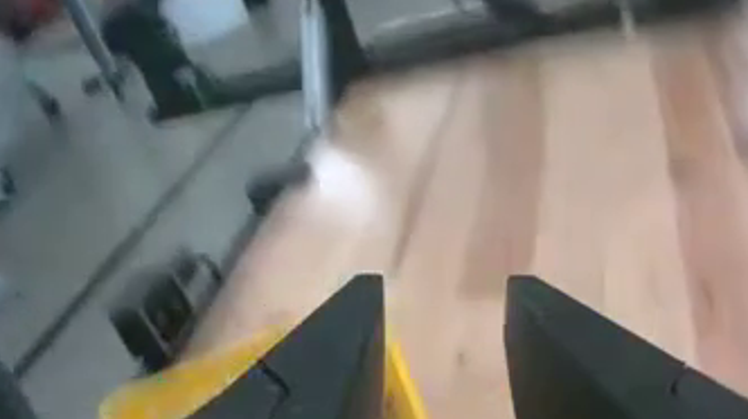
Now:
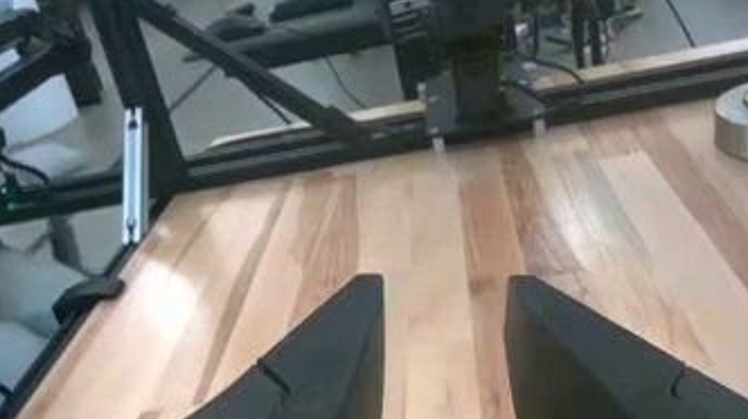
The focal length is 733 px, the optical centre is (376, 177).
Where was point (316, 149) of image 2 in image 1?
[496, 30]
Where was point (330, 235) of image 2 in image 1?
[513, 119]
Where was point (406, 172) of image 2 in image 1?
[593, 52]
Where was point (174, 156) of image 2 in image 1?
[351, 41]
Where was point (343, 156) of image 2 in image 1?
[524, 36]
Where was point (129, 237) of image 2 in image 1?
[311, 124]
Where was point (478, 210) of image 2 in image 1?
[676, 88]
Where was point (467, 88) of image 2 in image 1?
out of view
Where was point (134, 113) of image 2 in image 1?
out of view
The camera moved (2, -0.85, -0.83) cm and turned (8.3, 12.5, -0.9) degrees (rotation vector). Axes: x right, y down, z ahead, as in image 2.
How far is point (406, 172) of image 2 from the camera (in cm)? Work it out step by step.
In image 1: (593, 52)
Lens distortion: small
Corrected for the turn = (593, 52) rotated by (-8.3, -12.5, 0.9) degrees = (426, 164)
Disparity in x = 426 - 406 = 20 px
Pixels from centre = 426 - 376 = 50 px
Depth = (focal length · move right - pixels from centre · move ahead) / disparity = (733 · 2 - 50 · (-0.83)) / 20 = (1466 - (-41.5)) / 20 = 1507.5 / 20 = 75.4 cm
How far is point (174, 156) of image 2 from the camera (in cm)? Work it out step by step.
In image 1: (351, 41)
Lens distortion: small
Corrected for the turn = (351, 41) rotated by (-8.3, -12.5, 0.9) degrees = (190, 145)
Disparity in x = 190 - 174 = 16 px
Pixels from centre = 190 - 376 = -186 px
Depth = (focal length · move right - pixels from centre · move ahead) / disparity = (733 · 2 - (-186) · (-0.83)) / 16 = (1466 - 154.38) / 16 = 1311.62 / 16 = 82.0 cm
